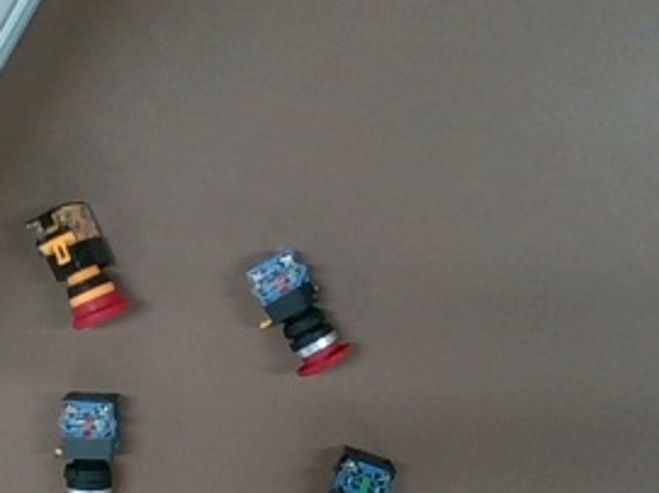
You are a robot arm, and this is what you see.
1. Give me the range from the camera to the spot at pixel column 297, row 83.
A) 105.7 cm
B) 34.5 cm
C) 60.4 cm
C
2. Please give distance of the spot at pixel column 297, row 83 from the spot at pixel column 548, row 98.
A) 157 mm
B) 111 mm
A
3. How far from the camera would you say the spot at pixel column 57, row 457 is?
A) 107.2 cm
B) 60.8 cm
B
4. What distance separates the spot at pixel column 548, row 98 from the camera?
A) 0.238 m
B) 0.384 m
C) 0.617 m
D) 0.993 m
C
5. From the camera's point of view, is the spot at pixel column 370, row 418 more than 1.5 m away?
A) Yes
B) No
B
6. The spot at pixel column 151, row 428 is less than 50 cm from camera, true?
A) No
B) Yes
A
